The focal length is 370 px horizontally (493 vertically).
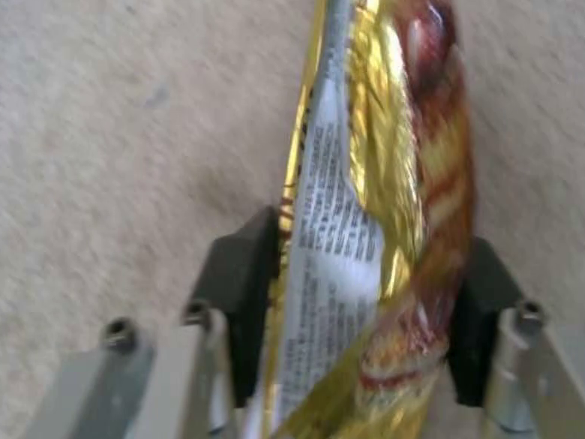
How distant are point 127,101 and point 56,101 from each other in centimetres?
2.9

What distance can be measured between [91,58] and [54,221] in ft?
0.166

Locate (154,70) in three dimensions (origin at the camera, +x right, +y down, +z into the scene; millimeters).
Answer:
(-54, -44, 145)

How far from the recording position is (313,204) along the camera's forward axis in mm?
118

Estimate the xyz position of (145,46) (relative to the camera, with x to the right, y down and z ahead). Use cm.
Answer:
(-5.8, -5.1, 14.6)

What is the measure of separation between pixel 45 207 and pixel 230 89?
8.1 centimetres

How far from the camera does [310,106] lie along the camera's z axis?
4.68 inches

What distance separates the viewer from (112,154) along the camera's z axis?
146 millimetres

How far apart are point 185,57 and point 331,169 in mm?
71

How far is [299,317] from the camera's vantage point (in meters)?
0.117

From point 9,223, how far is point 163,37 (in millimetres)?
82

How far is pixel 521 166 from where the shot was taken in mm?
127

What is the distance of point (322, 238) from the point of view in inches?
4.57

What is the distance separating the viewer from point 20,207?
14.7 centimetres

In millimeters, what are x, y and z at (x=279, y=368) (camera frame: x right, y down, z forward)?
(-4, 36, 116)

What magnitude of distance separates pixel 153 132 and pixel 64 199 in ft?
0.133

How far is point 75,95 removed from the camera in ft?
0.482

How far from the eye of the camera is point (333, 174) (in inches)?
4.56
